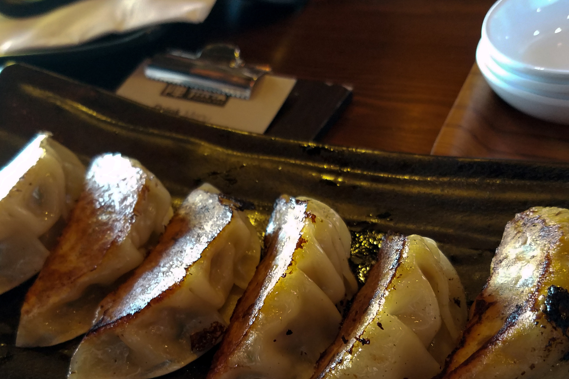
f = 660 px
the translucent dumpling wrapper @ (513, 338) observed depth = 17.0 centimetres.
the metal binder clip camera depth = 32.7 centimetres.
the spot at pixel (109, 197) depth estimate = 25.3 centimetres.
the spot at pixel (316, 169)–the metal binder clip @ (207, 70) distance = 10.4 centimetres.
range offset the spot at pixel (91, 35) behind the spot at pixel (316, 169) = 8.9 centimetres.
depth of the spot at pixel (114, 0) = 36.0 centimetres.
dist the spot at pixel (114, 0) to the translucent dumpling wrapper @ (513, 338) = 29.5 centimetres.
